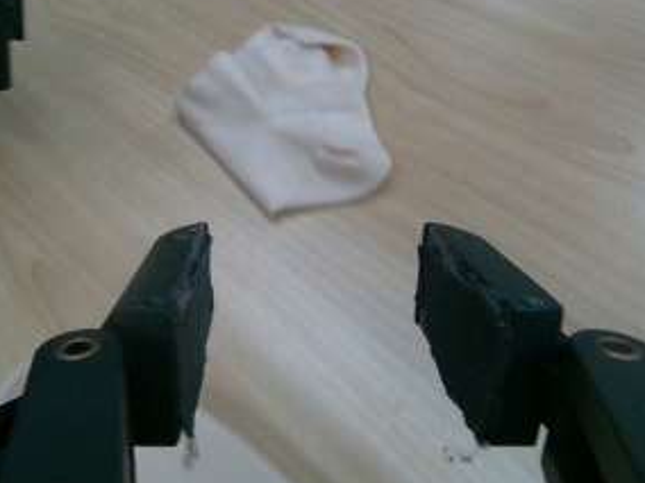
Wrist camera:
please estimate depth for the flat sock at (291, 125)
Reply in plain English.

The distance between the lens and the flat sock at (291, 125) is 22.5 centimetres.

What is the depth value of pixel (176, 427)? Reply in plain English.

From the viewpoint of this photo, pixel (176, 427) is 7.2 centimetres away.

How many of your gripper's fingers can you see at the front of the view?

I can see two gripper fingers.

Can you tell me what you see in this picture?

I see a pale, off-white sock lying on a light wood-grain surface, with my dark gripper fingers open in front of it.

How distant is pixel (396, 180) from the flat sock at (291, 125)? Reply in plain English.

The straight-line distance between the flat sock at (291, 125) and pixel (396, 180) is 5.4 centimetres.

